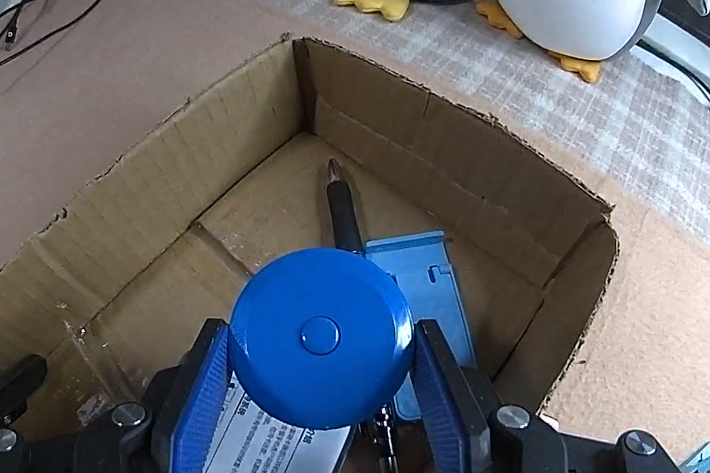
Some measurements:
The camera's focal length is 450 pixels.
<question>Tell me whether the blue round tape measure has to head closer to the camera or farther from the camera to reach the cardboard box at (154,249).</question>
<answer>farther</answer>
<question>Can you tell me if the blue round tape measure is too wide for a gripper that opens to 110 millimeters? Answer yes or no.</question>
<answer>no</answer>
<question>Looking at the picture, would you say the cardboard box at (154,249) is left or right of the blue round tape measure?</question>
<answer>left</answer>
<question>On the screen, to get to the cardboard box at (154,249), which vertical direction does the blue round tape measure need to take?</question>
<answer>up</answer>
